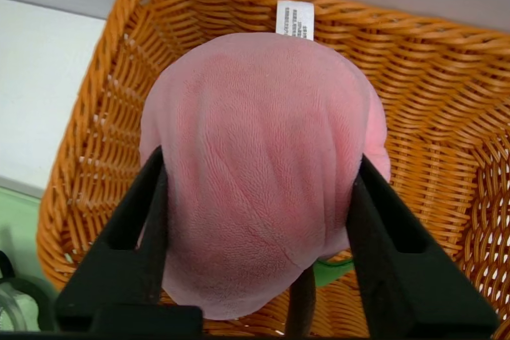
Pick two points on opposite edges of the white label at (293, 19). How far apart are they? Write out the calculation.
Actual size ≈ 2.1 cm
Opposite edges: (277, 18), (314, 21)
Apparent size = √((314 - 277)² + (21 - 18)²) = 37 px
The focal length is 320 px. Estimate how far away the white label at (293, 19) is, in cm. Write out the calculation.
Distance = focal length · actual size / apparent size = 320 · 2.1 / 37 = 18.2 cm
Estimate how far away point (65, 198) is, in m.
0.183
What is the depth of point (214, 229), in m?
0.101
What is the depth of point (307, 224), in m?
0.102
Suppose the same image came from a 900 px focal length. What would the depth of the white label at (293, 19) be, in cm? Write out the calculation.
Distance = focal length · actual size / apparent size = 900 · 2.1 / 37 = 51.1 cm
